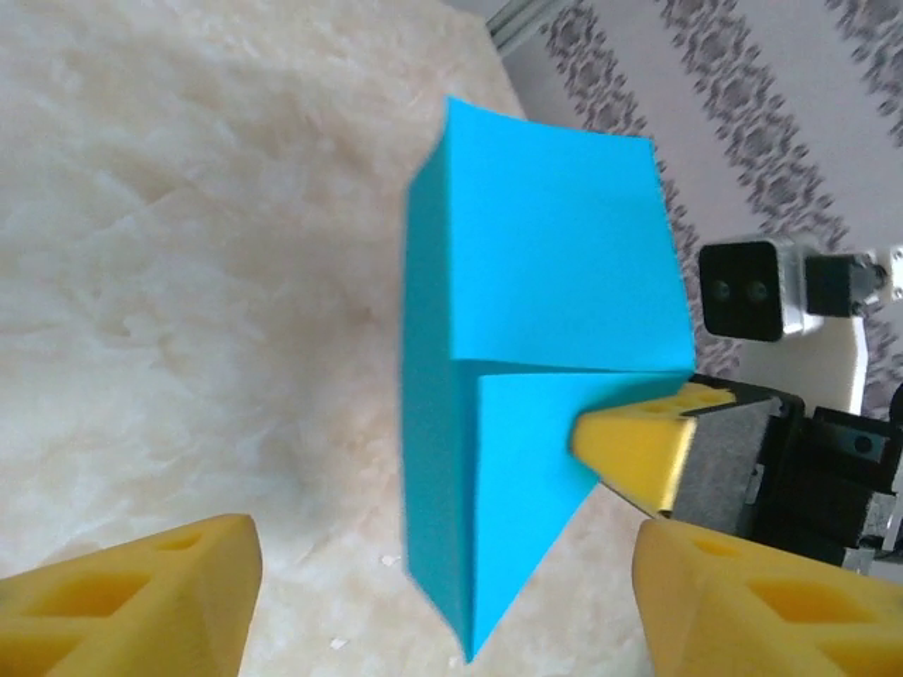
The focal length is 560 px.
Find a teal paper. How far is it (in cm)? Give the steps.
Pixel: (546, 313)
Opposite edges: (402, 380), (685, 380)
Size in pixels = 685 - 402 = 283 px
Physical size: about 10.9 cm
Depth = focal length * physical size / size in pixels = 560 * 10.9 / 283 = 21.6 cm
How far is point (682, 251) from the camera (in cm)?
67.0
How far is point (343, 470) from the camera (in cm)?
31.4
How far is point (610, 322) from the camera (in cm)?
20.2
